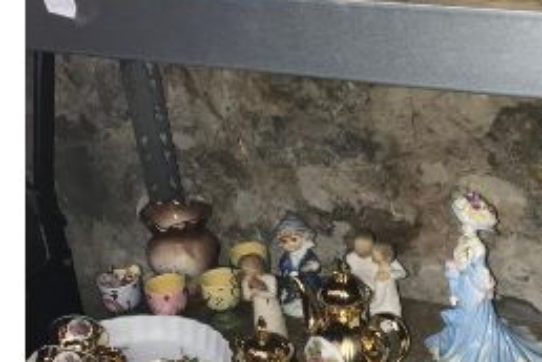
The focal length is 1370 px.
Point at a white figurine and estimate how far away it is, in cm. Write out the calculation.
Location: (261, 293)
Edge pixels: (246, 255), (284, 337)
Apparent span = √((284 - 246)² + (337 - 255)²) = 90 px
Physical span ≈ 10.1 cm
Depth = focal length × physical span / apparent span = 1370 × 10.1 / 90 = 153.7 cm
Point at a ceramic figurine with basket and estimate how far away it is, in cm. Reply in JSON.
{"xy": [480, 320], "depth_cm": 142.9}
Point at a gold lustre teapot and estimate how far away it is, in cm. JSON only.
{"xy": [349, 339], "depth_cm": 140.2}
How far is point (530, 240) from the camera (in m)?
1.569
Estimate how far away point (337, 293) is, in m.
1.405
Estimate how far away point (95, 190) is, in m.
1.800
